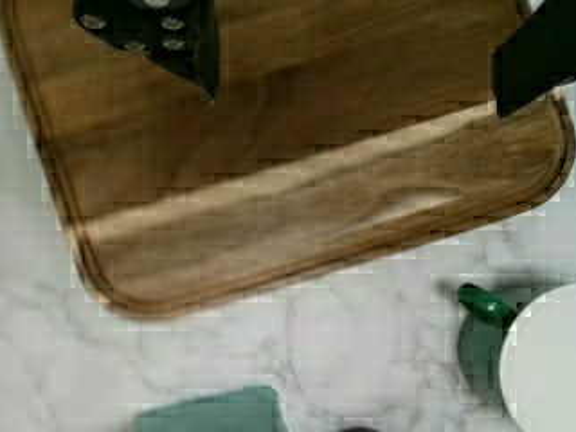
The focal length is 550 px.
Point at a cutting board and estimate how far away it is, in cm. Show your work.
Location: (287, 170)
Opposite edges: (42, 160), (573, 160)
Apparent size = 573 - 42 = 531 px
True size ≈ 40.7 cm
Depth = focal length · true size / apparent size = 550 · 40.7 / 531 = 42.2 cm
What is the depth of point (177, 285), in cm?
41.1
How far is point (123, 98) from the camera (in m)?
0.416
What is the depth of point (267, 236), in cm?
41.5
